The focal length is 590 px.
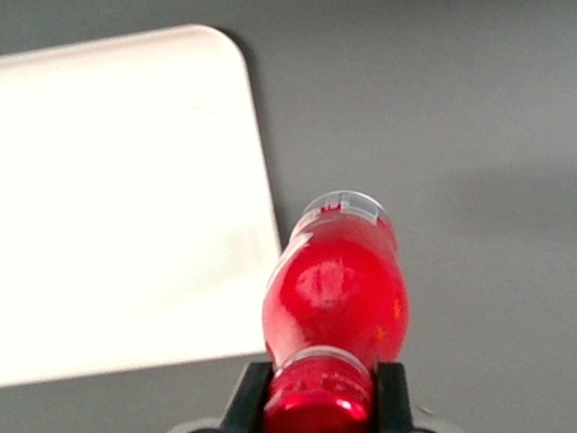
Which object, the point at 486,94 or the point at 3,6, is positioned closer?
the point at 486,94

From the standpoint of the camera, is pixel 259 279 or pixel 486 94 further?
pixel 259 279

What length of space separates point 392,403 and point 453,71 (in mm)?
353

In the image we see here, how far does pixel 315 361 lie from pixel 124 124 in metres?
0.372

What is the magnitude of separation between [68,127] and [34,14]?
0.288ft

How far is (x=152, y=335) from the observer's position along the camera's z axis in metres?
0.508

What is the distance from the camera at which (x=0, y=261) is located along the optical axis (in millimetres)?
508

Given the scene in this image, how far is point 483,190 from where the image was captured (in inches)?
17.61

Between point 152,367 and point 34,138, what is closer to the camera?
point 34,138

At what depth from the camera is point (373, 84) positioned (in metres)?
0.438

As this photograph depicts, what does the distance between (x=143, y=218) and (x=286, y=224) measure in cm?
11.5

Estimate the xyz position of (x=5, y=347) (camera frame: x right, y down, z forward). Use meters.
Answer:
(-0.239, 0.111, 0.527)

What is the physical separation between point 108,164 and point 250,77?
0.132m

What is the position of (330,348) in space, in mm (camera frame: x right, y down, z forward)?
(11, 32, 142)

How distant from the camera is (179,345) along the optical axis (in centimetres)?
50.7

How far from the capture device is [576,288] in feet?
1.502

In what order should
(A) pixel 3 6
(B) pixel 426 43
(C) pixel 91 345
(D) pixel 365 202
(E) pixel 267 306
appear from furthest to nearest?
(C) pixel 91 345, (A) pixel 3 6, (B) pixel 426 43, (D) pixel 365 202, (E) pixel 267 306

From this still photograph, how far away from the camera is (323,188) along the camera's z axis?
1.517 ft

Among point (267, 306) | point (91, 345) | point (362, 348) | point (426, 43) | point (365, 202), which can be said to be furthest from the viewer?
point (91, 345)

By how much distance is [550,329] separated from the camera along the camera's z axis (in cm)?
46.9

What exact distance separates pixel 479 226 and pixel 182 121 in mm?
247

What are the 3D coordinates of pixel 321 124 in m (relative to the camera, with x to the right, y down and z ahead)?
(0.026, -0.071, 0.450)

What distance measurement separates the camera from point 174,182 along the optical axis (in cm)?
47.3
